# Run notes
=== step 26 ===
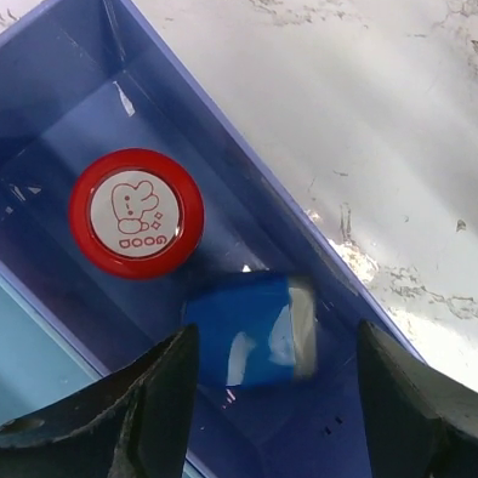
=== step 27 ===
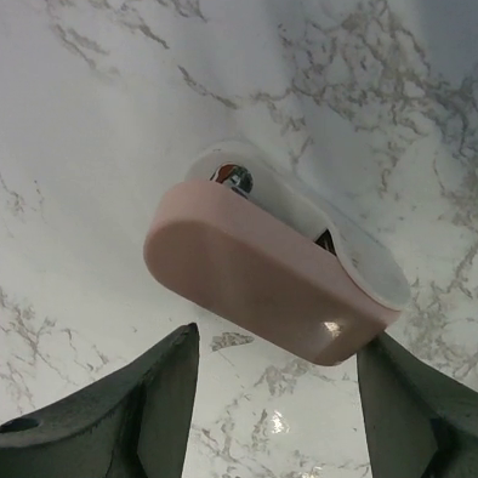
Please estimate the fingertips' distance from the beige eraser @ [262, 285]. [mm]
Roughly 38 mm.
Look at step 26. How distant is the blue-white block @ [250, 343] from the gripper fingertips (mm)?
It's 28 mm.
